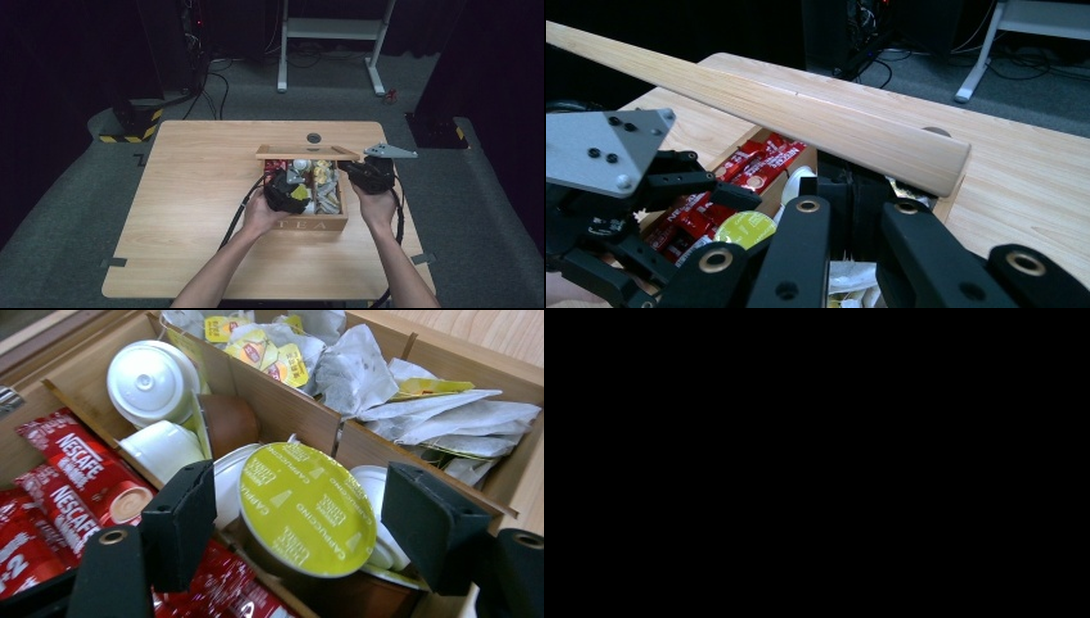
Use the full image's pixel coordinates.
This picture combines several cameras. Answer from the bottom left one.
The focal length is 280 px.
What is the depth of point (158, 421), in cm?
15.3
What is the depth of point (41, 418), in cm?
14.9
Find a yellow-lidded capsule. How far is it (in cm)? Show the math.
Pixel: (307, 509)
Edges: (251, 454), (361, 564)
Apparent size = sqrt((361 - 251)^2 + (564 - 454)^2) = 156 px
True size: about 5.1 cm
Depth = focal length * true size / apparent size = 280 * 5.1 / 156 = 9.2 cm
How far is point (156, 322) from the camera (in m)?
0.17
